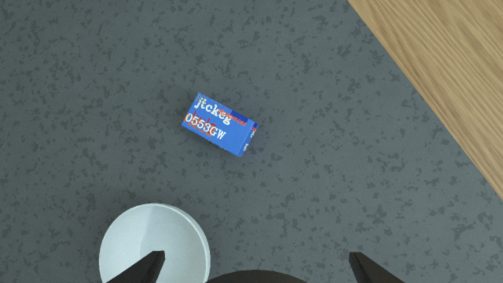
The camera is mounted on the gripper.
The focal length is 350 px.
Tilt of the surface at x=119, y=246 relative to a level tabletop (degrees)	53
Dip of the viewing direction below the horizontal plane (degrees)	79
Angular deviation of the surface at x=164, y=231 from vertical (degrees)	90
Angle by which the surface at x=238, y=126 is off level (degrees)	0
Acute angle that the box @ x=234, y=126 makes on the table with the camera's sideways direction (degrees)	29
